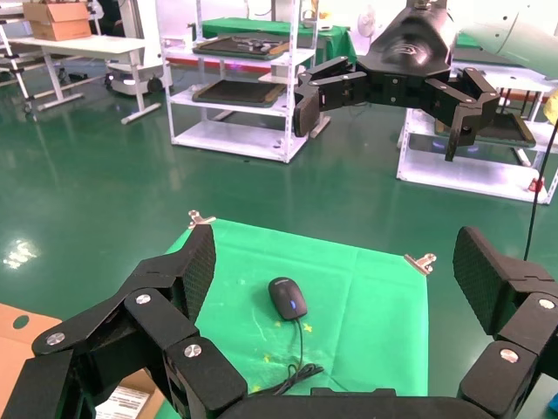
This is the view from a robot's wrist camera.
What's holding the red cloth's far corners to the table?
Metal clips, but the cloth is green.
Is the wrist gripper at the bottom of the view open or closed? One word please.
Open
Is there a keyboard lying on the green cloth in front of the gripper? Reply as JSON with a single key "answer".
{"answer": "no"}
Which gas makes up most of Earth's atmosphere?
Nitrogen
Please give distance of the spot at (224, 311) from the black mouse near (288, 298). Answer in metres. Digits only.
0.124
